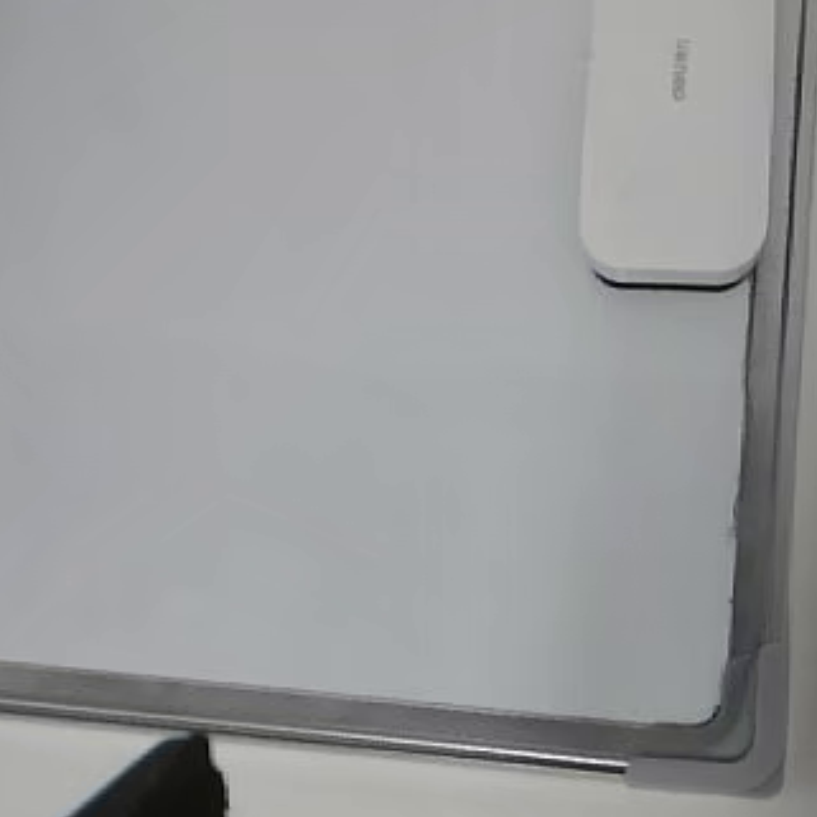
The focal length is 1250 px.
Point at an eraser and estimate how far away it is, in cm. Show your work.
Pixel: (683, 136)
Endpoints: (584, 133), (770, 141)
Size in pixels = sqrt((770 - 584)**2 + (141 - 133)**2) = 186 px
Physical size ~ 6.4 cm
Depth = focal length * physical size / size in pixels = 1250 * 6.4 / 186 = 43.0 cm
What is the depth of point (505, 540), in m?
0.408
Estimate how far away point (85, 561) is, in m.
0.419
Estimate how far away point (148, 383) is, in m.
0.432
